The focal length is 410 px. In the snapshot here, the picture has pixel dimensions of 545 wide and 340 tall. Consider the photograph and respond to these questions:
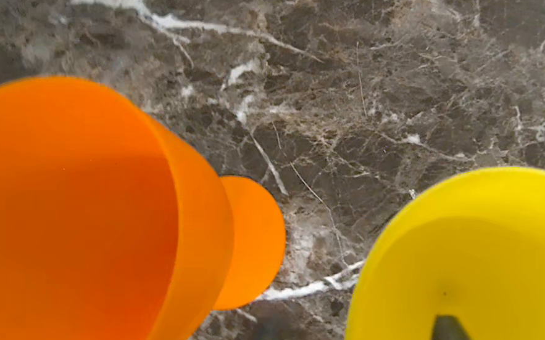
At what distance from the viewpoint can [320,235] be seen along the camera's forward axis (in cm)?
26.8

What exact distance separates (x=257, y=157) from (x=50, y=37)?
179 millimetres

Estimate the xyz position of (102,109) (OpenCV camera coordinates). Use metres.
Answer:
(-0.050, -0.019, 0.140)

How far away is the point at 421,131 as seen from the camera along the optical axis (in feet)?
0.853

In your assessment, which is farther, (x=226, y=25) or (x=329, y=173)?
(x=226, y=25)

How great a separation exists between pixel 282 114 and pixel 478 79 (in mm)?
135

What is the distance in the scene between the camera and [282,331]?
0.874 feet

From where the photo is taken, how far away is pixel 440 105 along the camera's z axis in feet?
0.848

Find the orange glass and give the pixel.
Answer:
(24, 249)

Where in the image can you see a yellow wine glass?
(539, 313)

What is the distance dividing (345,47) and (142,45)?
147mm

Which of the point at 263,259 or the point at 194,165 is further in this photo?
the point at 263,259

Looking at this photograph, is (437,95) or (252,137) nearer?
(437,95)

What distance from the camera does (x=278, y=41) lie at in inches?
11.43

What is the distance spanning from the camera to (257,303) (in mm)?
272

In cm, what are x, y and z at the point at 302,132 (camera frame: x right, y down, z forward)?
(2.2, -2.4, 27.9)

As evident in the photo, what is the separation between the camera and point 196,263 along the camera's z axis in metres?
0.124

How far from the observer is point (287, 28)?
290 mm

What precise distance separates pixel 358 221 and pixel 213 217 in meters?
0.144
